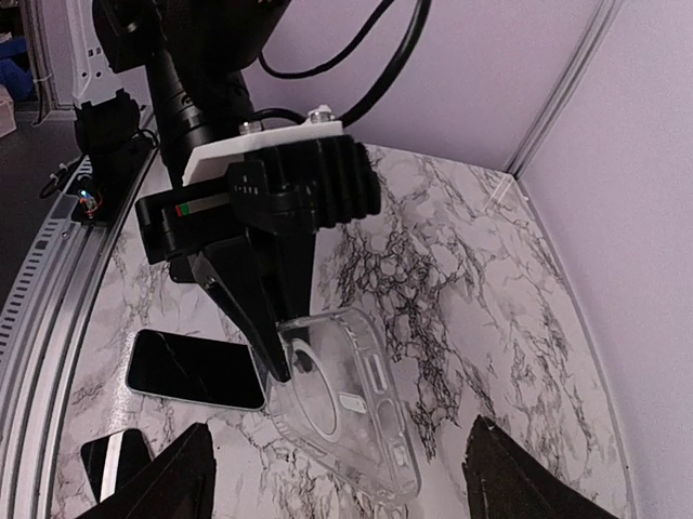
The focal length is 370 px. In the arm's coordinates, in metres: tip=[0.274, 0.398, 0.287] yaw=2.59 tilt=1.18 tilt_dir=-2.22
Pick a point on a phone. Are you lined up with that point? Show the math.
Phone: pixel (186, 368)
Where the gripper would land if lowered vertically: (269, 499)
Offset right in the image ≈ -0.095 m
Offset up in the image ≈ 0.122 m
Image right, in the arm's axes = (cos(yaw), sin(yaw)) = (cos(2.59), sin(2.59)) = (-0.852, 0.524)
Image up, in the arm's axes = (-sin(yaw), cos(yaw)) = (-0.524, -0.852)
Move = offset right · image right + offset up · image up = -0.095 · (-0.852, 0.524) + 0.122 · (-0.524, -0.852) = (0.017, -0.154) m
Goal = tip + move = (0.274, 0.398) + (0.017, -0.154) = (0.291, 0.244) m
Length of the move = √(0.017² + (-0.154)²) = 0.155 m
Lined up (within 0.02 m)? 0.155 ≥ 0.02, so no
